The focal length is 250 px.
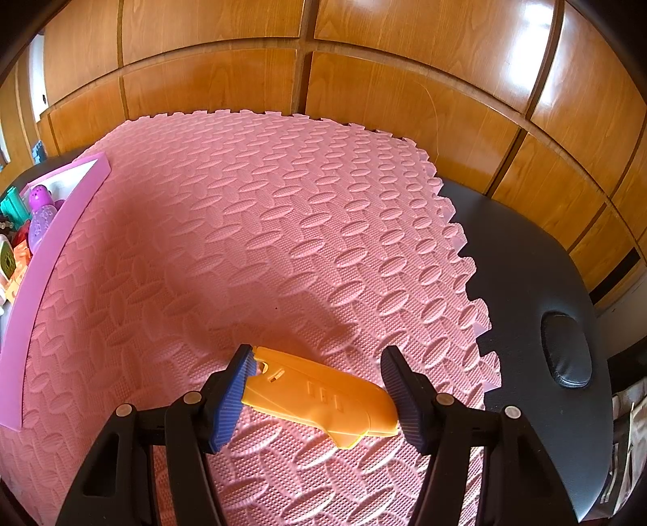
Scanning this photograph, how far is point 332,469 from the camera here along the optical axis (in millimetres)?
95

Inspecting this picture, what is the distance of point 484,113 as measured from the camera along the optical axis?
269mm

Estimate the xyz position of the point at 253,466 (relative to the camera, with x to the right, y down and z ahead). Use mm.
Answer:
(-31, 87, 91)

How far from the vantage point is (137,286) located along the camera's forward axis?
135mm

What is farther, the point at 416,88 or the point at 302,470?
the point at 416,88

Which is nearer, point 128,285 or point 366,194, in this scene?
point 128,285

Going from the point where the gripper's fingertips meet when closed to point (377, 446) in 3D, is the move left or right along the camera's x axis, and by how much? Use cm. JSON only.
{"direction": "right", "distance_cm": 2.9}

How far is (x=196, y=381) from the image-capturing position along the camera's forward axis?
11.1cm

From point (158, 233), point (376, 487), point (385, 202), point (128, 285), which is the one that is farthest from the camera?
point (385, 202)

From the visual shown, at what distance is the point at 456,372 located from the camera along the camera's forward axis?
133 millimetres

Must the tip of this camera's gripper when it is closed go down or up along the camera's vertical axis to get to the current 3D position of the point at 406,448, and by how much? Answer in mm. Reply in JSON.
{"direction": "down", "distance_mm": 51}

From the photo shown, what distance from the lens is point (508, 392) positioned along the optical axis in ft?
0.420

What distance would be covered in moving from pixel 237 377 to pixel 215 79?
1.462 ft

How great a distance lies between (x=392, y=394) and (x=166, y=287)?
14.3 cm

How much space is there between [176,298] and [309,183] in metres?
0.153

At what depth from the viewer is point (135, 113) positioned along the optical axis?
31.6 cm

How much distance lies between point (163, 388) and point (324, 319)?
0.329ft

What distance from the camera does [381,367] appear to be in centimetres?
11.1

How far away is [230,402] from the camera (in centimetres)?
8.0

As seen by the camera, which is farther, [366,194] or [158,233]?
[366,194]

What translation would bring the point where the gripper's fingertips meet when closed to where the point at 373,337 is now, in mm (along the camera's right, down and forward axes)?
(31, -4, 12)

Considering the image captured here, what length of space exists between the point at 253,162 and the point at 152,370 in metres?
0.214

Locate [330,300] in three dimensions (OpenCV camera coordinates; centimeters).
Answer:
(0.8, 1.1, 15.1)

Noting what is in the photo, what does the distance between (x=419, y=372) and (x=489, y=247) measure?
18.5 centimetres

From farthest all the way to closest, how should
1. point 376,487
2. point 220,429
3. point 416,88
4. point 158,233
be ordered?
1. point 416,88
2. point 158,233
3. point 376,487
4. point 220,429

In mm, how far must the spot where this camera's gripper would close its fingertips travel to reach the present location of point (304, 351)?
9

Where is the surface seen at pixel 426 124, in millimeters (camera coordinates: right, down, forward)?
(176, -257, 316)
